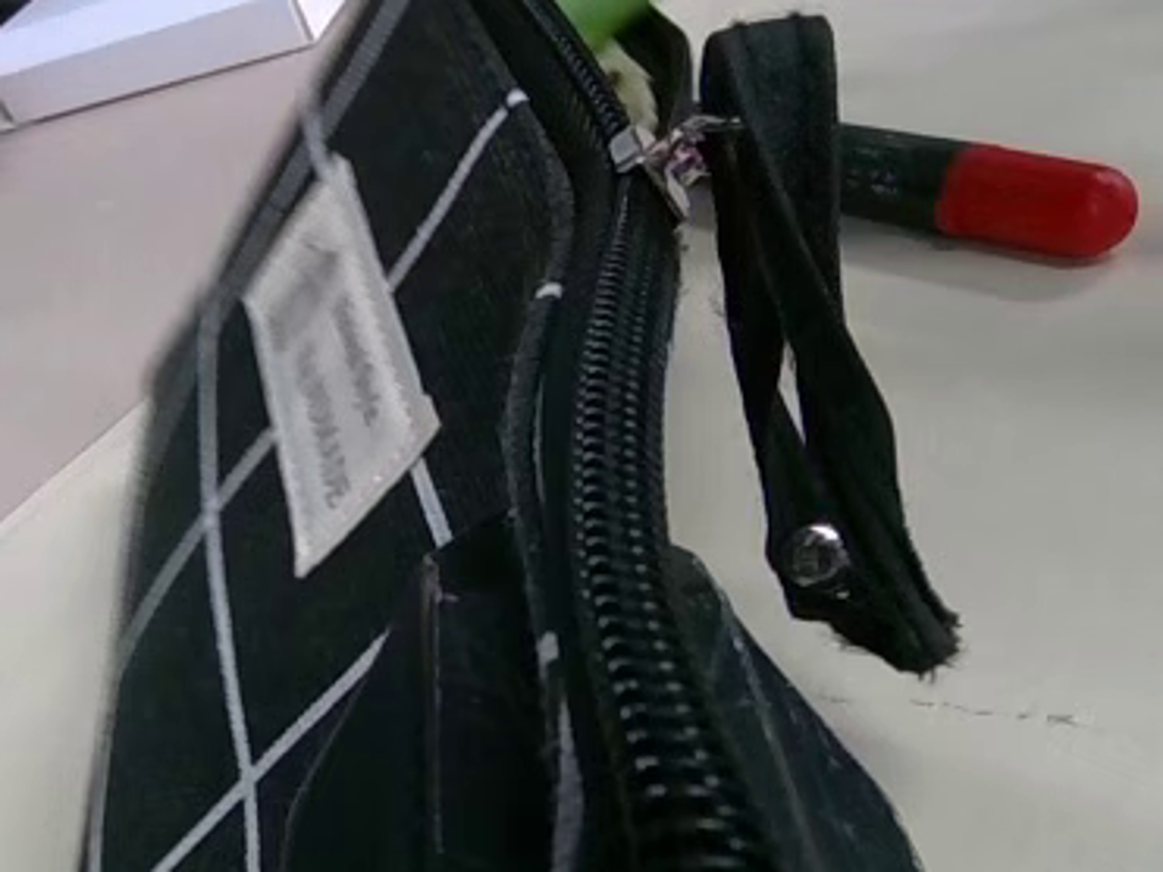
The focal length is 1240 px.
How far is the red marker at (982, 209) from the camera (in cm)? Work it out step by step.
True span ≈ 1.9 cm
Edges: (976, 245), (994, 146)
Span in pixels = √((994 − 976)² + (245 − 146)²) = 101 px
Depth = focal length × true span ÷ span in pixels = 1240 × 1.9 ÷ 101 = 23.3 cm
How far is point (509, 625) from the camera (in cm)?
8.0
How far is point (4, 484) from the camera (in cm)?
30.2
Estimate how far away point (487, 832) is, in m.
0.07
